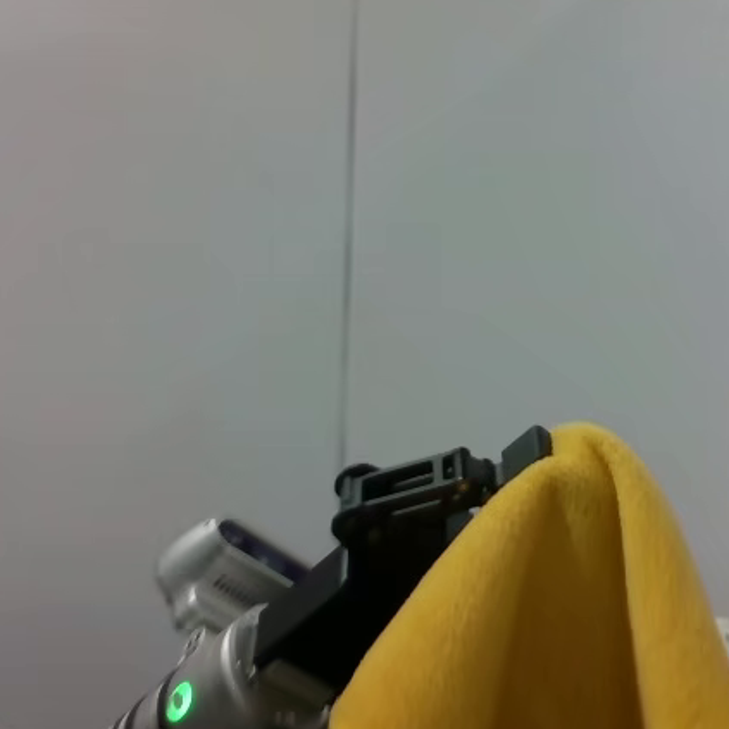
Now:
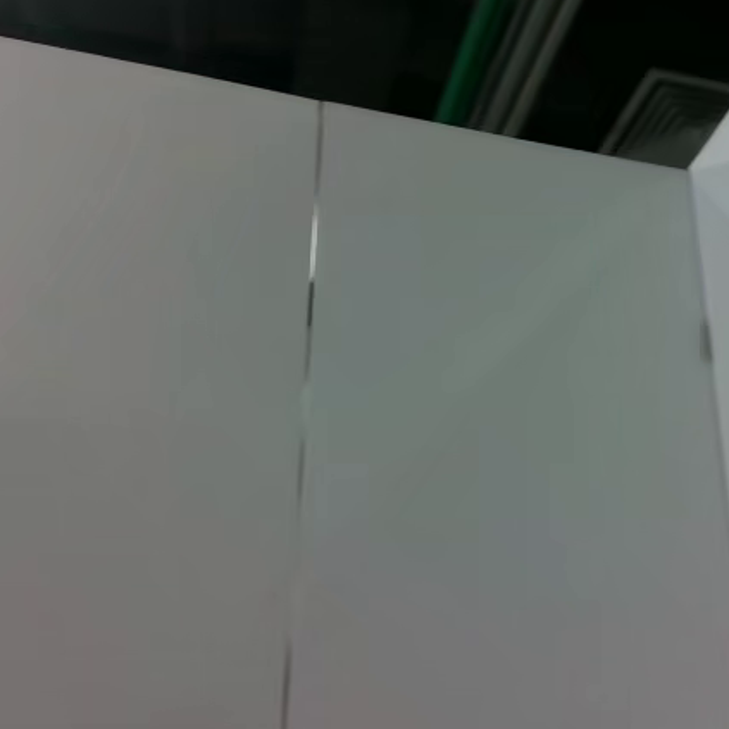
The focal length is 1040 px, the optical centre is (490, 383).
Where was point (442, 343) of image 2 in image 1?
[488, 2]
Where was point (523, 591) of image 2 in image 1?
[571, 253]
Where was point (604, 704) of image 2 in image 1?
[646, 358]
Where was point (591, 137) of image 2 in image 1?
out of view
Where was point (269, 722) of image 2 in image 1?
[334, 361]
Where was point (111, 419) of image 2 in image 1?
[155, 59]
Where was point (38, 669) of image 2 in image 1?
[107, 301]
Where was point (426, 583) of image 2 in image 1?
[478, 241]
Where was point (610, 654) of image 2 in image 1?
[653, 314]
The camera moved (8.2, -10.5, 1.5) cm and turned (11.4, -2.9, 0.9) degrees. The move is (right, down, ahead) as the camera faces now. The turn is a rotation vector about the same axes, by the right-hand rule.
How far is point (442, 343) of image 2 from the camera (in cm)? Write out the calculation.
In image 1: (488, 2)
Lens distortion: small
Corrected for the turn = (488, 2) rotated by (-11.4, 2.9, -0.9) degrees = (536, 223)
Shift in y = 223 − 343 = -120 px
Pixels from centre = 223 − 383 = -160 px
Depth = (focal length × move down − pixels from centre × move ahead) / shift = (1040 × (-10.5) − (-160) × 1.5) / (-120) = (-10920 − (-240)) / (-120) = -10680 / (-120) = 89.0 cm
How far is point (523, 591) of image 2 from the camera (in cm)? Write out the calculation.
In image 1: (571, 253)
Lens distortion: small
Corrected for the turn = (571, 253) rotated by (-11.4, 2.9, -0.9) degrees = (623, 459)
Shift in y = 459 − 591 = -132 px
Pixels from centre = 459 − 383 = 76 px
Depth = (focal length × move down − pixels from centre × move ahead) / shift = (1040 × (-10.5) − 76 × 1.5) / (-132) = (-10920 − 114) / (-132) = -11034 / (-132) = 83.6 cm
